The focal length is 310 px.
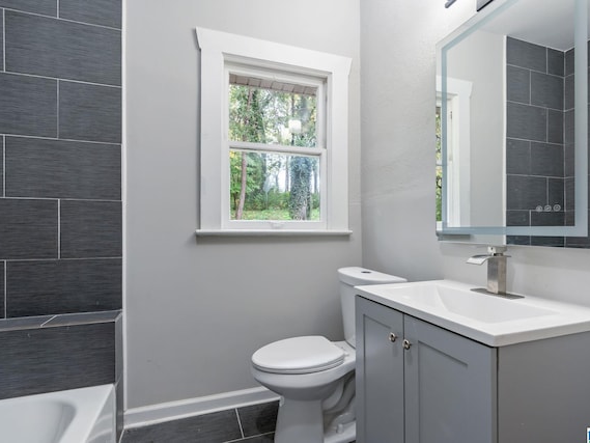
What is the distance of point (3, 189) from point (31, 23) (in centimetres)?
79

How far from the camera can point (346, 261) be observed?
1983 millimetres

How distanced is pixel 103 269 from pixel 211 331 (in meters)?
0.64

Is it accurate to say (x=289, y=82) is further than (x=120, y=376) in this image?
Yes

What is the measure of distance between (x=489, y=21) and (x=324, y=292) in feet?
5.02

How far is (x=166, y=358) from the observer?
1.63 metres

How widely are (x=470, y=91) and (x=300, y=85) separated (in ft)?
3.39

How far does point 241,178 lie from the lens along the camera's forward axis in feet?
6.01

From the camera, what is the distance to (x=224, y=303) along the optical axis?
173 centimetres

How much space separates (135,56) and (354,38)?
133 cm

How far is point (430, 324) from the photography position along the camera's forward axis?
0.86 metres

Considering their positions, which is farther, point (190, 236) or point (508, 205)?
point (190, 236)

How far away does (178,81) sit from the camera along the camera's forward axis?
1.65 meters

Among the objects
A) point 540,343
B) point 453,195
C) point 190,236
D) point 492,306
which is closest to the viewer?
point 540,343

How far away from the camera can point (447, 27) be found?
137 centimetres

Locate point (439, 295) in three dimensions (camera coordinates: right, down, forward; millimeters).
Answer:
(580, 297, 1234)

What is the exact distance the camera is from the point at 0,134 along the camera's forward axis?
1395mm

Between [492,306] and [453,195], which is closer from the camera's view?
[492,306]

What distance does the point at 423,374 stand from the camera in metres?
0.88

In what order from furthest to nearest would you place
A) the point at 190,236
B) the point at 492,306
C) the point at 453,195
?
the point at 190,236, the point at 453,195, the point at 492,306

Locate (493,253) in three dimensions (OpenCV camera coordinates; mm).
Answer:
(703, 114, 1088)

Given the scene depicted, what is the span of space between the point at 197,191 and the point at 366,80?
4.15 ft

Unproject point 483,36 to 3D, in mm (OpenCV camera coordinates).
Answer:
(734, -717, 1193)
